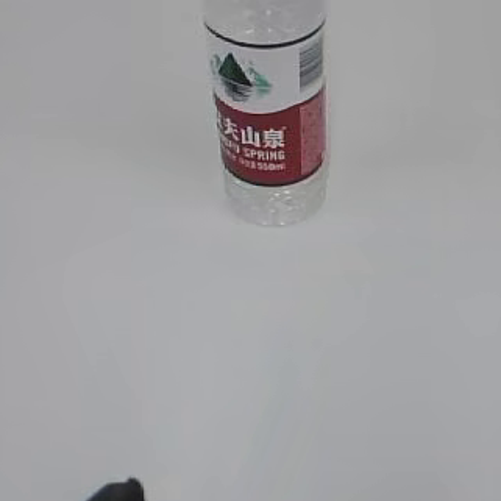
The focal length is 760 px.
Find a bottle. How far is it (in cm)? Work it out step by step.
Pixel: (269, 116)
Edge pixels: (217, 113), (325, 112)
Apparent size = sqrt((325 - 217)^2 + (113 - 112)^2) = 108 px
Physical size ≈ 6.0 cm
Distance = focal length * physical size / apparent size = 760 * 6.0 / 108 = 42.2 cm
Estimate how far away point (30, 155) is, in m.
0.513
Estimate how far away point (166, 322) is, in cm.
43.2
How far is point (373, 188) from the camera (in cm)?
50.3
